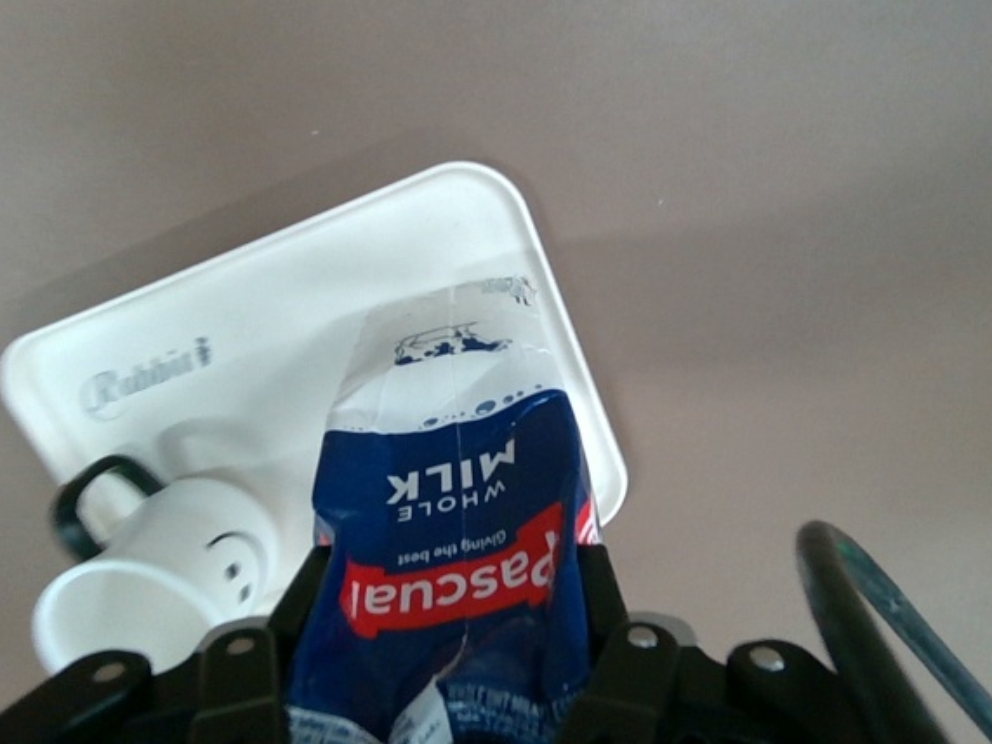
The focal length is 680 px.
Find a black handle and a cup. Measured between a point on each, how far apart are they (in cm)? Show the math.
Black handle: pixel (79, 543), depth ≈ 32.0 cm
Cup: pixel (183, 569), depth ≈ 31.6 cm
Offset across the image ≈ 5.4 cm
Depth offset = 32.0 − 31.6 = 0.4 cm
Straight-line distance = √(offset across the image² + depth offset²) = √(5.4² + 0.4²) = 5.4 cm
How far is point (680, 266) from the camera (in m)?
0.346
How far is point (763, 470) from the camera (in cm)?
38.2
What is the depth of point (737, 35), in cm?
31.0
